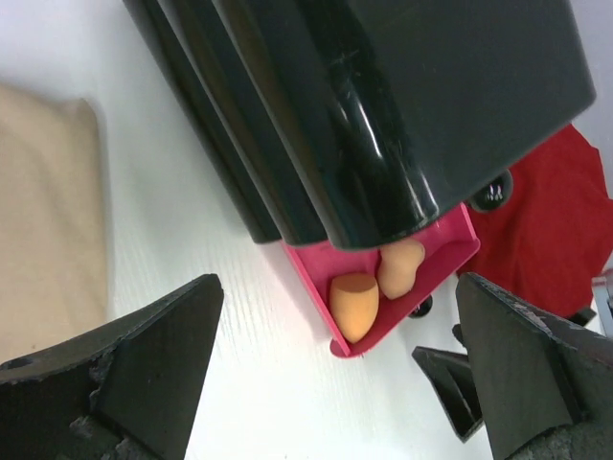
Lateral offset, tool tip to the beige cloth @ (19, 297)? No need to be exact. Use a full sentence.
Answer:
The lateral shift required before the jaws line up with the beige cloth is 18 cm to the left.
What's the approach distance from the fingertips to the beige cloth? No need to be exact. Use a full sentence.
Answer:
In the pointing direction, the distance still to close between the jaws and the beige cloth is 4 cm.
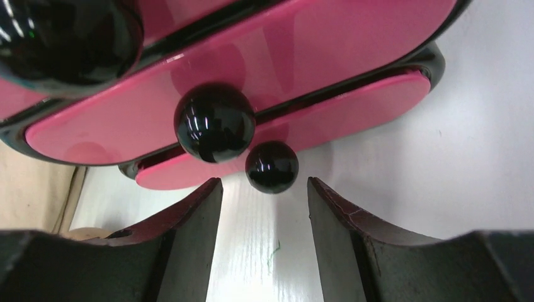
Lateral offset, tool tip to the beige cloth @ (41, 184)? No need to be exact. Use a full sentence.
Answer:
The lateral shift required before the jaws line up with the beige cloth @ (41, 184) is 20 cm to the left.
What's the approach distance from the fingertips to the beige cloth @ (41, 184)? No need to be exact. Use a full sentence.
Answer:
In the pointing direction, the distance still to close between the jaws and the beige cloth @ (41, 184) is 5 cm.
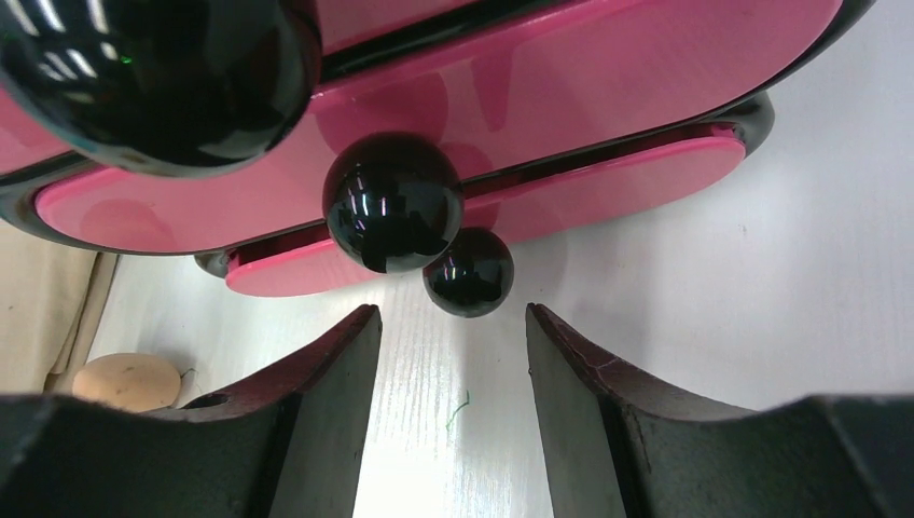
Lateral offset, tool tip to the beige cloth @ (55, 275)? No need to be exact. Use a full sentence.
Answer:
The lateral shift required before the jaws line up with the beige cloth is 19 cm to the left.
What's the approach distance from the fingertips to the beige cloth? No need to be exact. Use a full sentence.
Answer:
In the pointing direction, the distance still to close between the jaws and the beige cloth is 6 cm.
